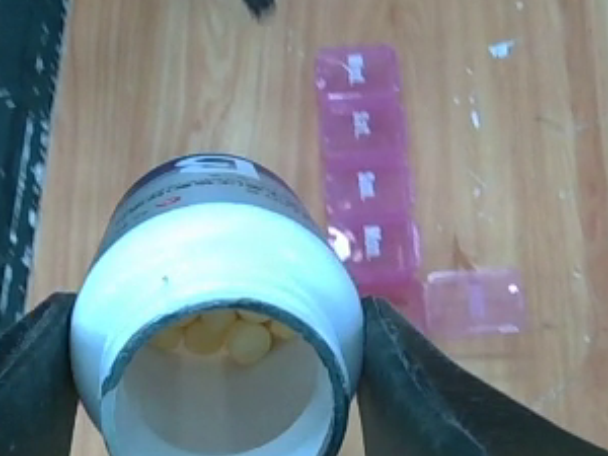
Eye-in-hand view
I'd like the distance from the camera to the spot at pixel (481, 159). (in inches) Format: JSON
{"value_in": 15.2}
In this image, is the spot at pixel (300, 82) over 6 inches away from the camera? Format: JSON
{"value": true}
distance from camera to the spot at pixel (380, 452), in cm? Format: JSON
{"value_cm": 12.2}
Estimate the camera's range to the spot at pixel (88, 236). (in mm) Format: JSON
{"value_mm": 371}
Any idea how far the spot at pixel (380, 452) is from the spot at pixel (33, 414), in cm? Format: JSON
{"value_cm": 5.2}
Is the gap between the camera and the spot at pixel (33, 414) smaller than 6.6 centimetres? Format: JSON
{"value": false}
